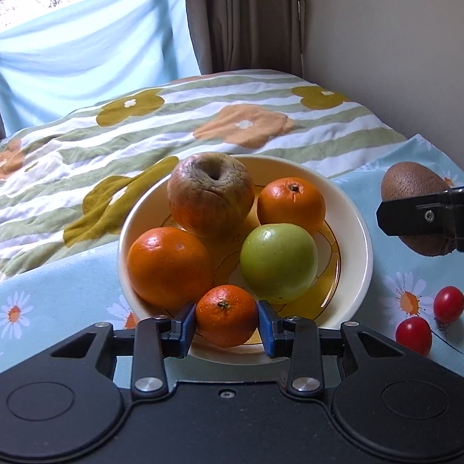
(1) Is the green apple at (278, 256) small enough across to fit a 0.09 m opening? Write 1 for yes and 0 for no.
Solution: 1
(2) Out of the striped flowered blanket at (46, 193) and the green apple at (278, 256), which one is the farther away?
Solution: striped flowered blanket
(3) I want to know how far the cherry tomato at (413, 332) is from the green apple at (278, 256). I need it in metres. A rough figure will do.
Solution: 0.12
